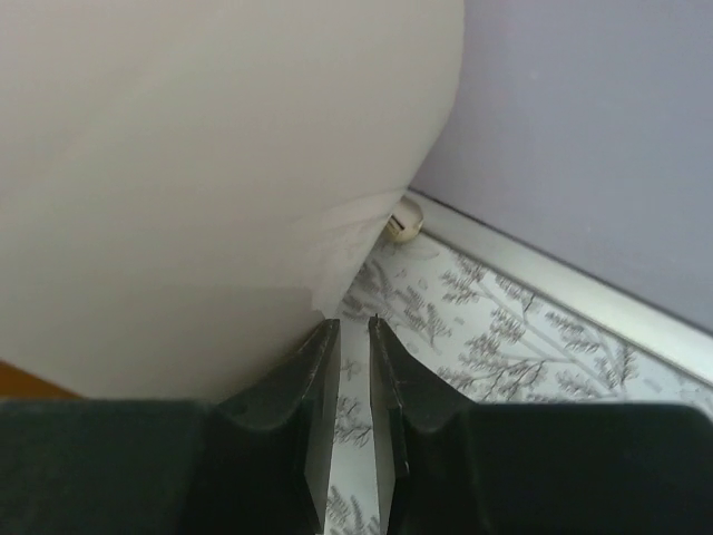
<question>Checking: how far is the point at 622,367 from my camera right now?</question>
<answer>7.4 in</answer>
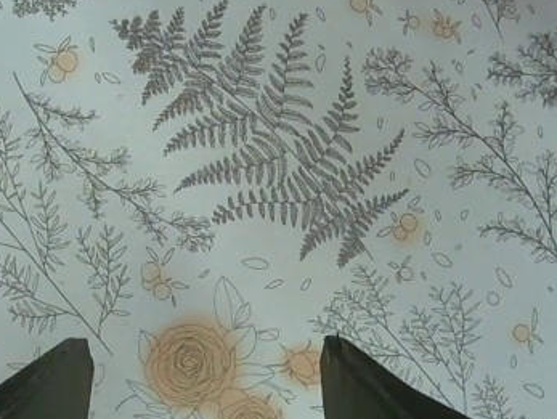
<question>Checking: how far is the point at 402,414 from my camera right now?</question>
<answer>3.7 in</answer>
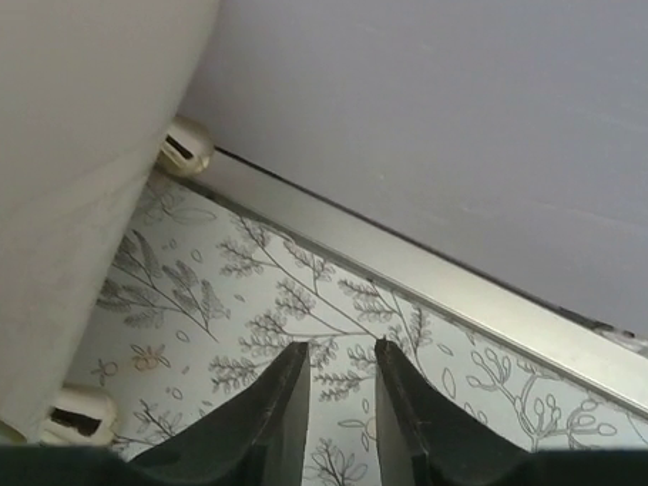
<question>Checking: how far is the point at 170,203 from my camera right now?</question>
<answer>10.2 in</answer>
